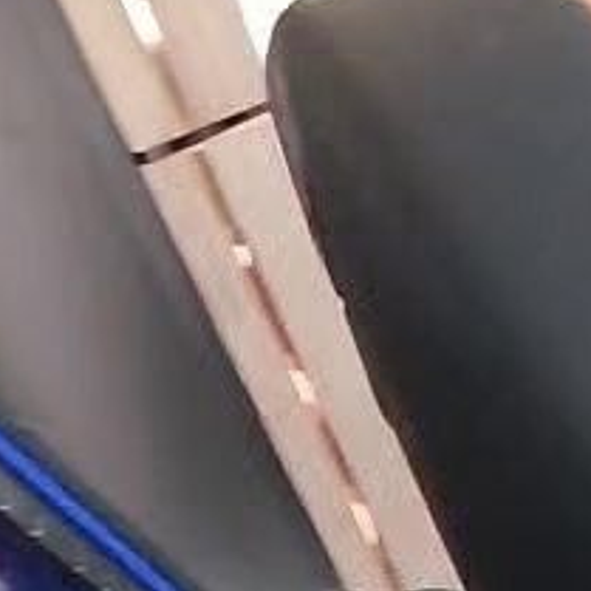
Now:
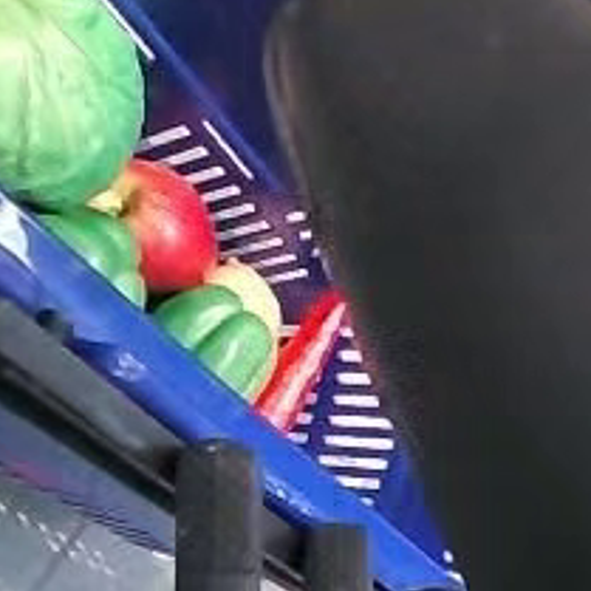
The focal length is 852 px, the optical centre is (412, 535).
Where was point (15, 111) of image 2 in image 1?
out of view
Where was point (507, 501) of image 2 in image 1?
on the gripper
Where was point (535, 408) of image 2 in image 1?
on the gripper
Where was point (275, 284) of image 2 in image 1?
out of view
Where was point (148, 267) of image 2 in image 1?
out of view
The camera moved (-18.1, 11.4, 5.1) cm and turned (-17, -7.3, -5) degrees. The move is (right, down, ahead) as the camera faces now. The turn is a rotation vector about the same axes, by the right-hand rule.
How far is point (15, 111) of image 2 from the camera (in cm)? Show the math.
In image 1: out of view, so can't triangulate
Estimated depth ≈ 35.2 cm
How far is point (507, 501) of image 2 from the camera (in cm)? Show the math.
In image 1: it moves with the camera, so can't triangulate
Estimated depth ≈ 6.4 cm
